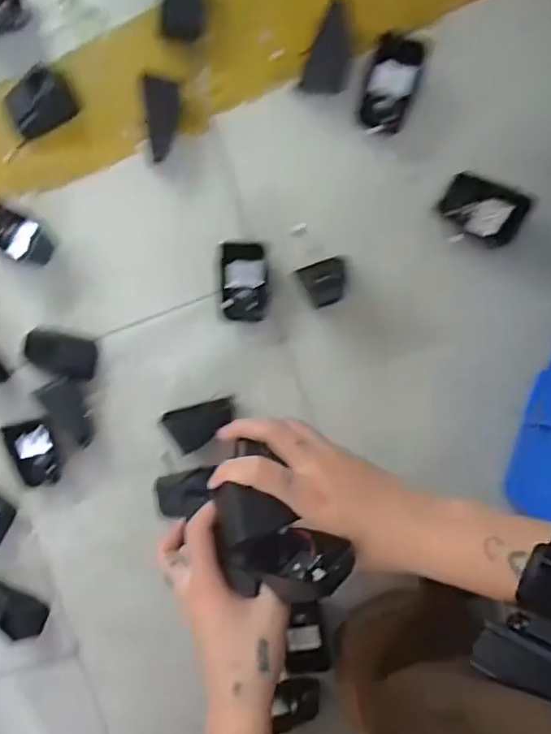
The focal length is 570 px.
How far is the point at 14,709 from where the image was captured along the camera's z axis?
1.763 ft

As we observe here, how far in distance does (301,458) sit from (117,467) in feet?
0.812

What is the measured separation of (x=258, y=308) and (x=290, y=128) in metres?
0.157

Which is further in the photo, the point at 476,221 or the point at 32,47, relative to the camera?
the point at 32,47

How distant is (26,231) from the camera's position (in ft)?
1.699

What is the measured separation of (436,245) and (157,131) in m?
0.266

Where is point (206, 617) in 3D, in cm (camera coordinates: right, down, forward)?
(-4.6, 16.7, 35.9)

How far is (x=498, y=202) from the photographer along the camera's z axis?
1.664 feet

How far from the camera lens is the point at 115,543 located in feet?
1.799

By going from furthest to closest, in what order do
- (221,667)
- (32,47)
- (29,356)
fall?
(32,47) > (29,356) > (221,667)

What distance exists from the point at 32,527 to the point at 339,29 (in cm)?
52.5

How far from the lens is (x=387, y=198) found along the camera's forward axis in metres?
0.523

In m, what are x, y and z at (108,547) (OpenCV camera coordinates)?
(-0.170, 0.184, 0.546)

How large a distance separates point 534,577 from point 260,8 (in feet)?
1.699

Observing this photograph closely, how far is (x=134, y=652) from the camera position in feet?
1.834

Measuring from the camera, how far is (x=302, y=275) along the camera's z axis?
52.3 cm

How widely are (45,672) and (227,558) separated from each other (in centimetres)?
30.5

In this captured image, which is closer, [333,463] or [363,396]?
[333,463]

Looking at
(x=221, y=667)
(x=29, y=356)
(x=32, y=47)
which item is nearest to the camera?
(x=221, y=667)

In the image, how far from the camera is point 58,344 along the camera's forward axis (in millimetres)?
515

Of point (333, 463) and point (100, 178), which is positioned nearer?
point (333, 463)

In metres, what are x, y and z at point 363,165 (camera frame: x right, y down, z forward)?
(0.072, -0.168, 0.520)

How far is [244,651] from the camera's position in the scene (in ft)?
1.146
